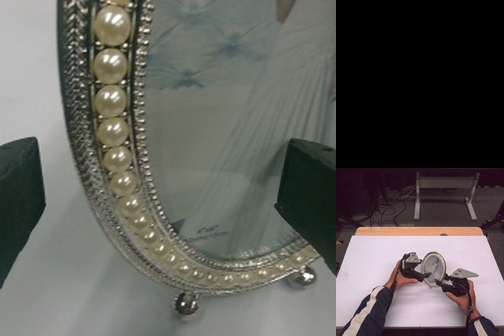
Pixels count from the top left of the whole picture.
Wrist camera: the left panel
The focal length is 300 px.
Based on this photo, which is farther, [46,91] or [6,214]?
[46,91]

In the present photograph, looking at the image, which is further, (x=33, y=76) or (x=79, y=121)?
(x=33, y=76)

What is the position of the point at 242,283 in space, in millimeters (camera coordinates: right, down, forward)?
(26, 40, 108)

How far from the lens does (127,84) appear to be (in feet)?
0.222

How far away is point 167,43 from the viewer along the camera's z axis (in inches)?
2.77

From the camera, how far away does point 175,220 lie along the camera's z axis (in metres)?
0.088

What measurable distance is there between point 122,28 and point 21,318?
122 mm

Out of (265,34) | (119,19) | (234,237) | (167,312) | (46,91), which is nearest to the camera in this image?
(119,19)

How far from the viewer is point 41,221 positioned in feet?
0.490

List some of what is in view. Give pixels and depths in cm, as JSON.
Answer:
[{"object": "pale dress", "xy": [266, 105], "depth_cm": 9.1}]

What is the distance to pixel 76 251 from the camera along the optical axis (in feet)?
0.474

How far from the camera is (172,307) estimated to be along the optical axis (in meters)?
0.136

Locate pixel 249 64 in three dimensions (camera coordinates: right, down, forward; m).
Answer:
(0.022, -0.027, 0.083)

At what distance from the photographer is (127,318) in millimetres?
131

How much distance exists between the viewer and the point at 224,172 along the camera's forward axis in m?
0.093

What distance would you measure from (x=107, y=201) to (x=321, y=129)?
7.4 centimetres

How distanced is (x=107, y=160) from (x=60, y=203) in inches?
3.93

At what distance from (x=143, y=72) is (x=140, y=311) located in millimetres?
107
